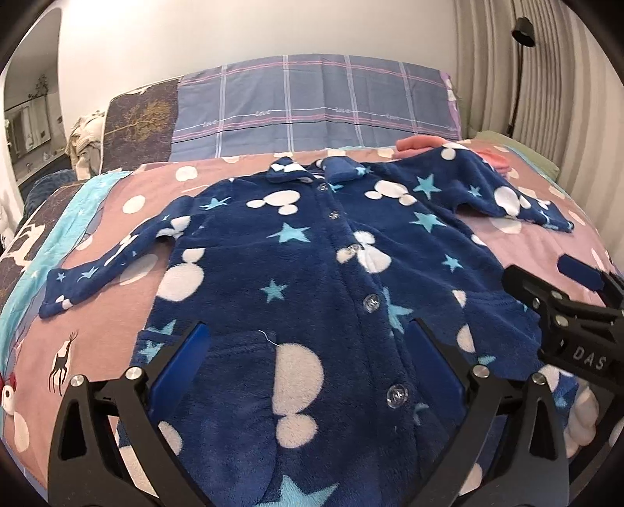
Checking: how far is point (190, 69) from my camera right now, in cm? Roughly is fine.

86 cm

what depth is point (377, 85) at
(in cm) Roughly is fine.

94 cm

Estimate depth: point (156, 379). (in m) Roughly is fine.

0.06 m

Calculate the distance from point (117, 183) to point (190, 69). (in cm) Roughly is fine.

82 cm

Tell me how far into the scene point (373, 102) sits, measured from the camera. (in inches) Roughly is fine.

37 in

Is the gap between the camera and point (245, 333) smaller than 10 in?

yep

